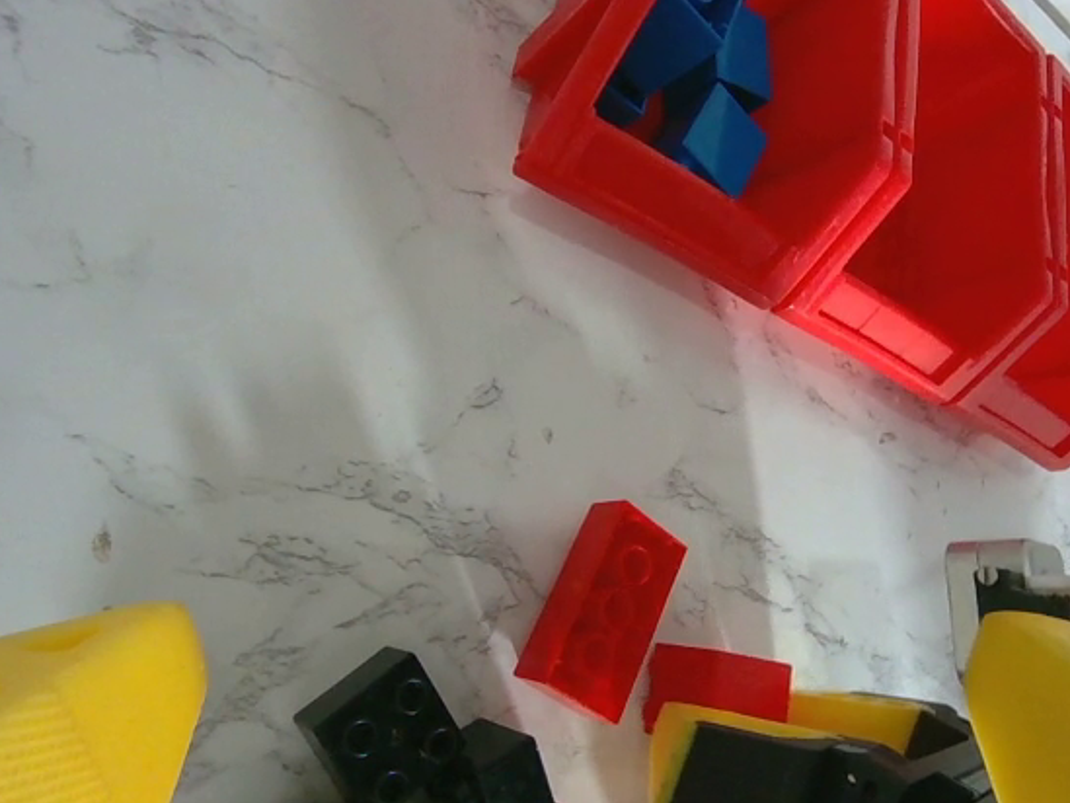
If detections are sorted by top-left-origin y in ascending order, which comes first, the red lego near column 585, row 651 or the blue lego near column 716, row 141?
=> the blue lego
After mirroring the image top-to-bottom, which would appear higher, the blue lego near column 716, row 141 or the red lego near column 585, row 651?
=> the red lego
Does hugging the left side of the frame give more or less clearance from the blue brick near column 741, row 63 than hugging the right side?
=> more
